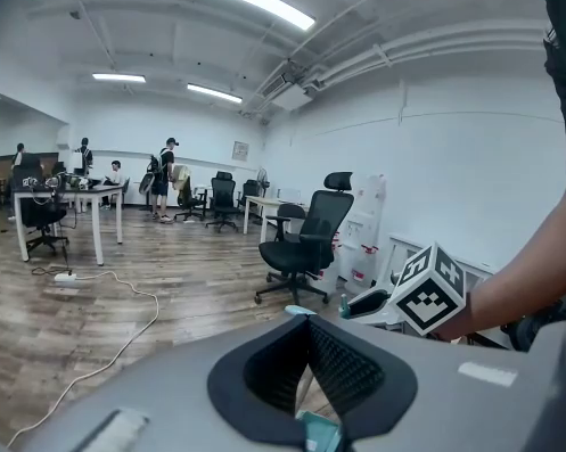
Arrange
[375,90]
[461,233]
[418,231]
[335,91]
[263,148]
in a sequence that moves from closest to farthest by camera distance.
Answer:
[461,233]
[418,231]
[375,90]
[335,91]
[263,148]

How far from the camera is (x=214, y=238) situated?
2.888 metres

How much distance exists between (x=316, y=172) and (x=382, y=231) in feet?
5.468

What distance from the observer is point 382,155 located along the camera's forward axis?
75.33 inches

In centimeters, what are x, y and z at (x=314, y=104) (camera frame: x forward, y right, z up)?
(315.8, 60.3, 256.5)

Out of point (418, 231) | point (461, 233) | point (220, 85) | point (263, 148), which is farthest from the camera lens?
point (263, 148)

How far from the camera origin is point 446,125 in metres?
1.199

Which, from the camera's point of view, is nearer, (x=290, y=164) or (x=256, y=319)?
(x=256, y=319)

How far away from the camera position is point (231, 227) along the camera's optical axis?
12.488 ft

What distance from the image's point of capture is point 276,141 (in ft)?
14.880

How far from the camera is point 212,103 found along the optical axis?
4215 mm

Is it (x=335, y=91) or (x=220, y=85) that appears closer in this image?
(x=335, y=91)

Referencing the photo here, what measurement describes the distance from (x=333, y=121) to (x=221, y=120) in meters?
3.554

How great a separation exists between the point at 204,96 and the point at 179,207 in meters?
3.184

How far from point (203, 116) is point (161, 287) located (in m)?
4.922

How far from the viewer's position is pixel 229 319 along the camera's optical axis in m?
1.142

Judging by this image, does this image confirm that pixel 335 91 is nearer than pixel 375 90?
No

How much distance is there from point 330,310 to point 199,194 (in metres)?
4.605

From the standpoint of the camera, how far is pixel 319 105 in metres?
3.036

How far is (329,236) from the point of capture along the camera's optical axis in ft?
4.526

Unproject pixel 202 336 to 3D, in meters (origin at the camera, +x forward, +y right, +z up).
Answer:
(0.936, -0.532, -0.690)

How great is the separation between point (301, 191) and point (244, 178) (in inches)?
109.82

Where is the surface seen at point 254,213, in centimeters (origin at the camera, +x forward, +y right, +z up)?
(534.7, -88.6, 39.2)
